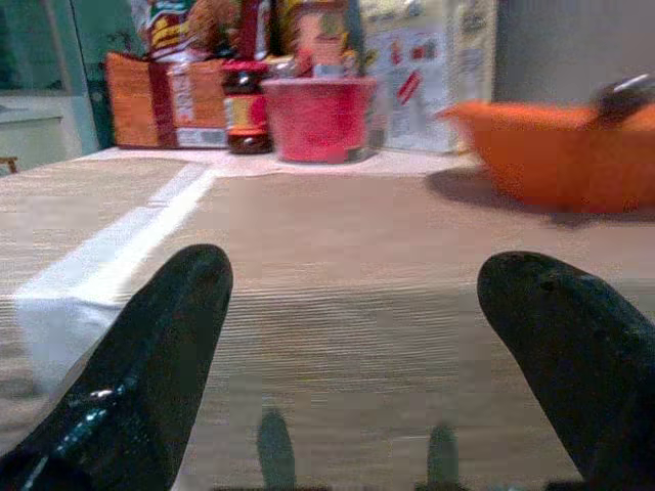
Using depth, how far is the spot at pixel column 514, row 291 from the spot at pixel column 12, row 354, in inches? Digits only.
7.4
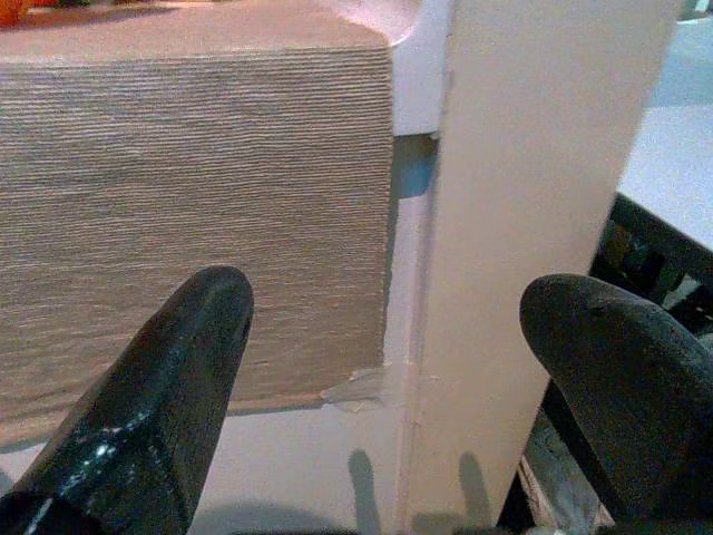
Using depth, how far is the spot at pixel column 457, row 232 from the spot at pixel column 543, row 169, in inches? Digits only.
1.9
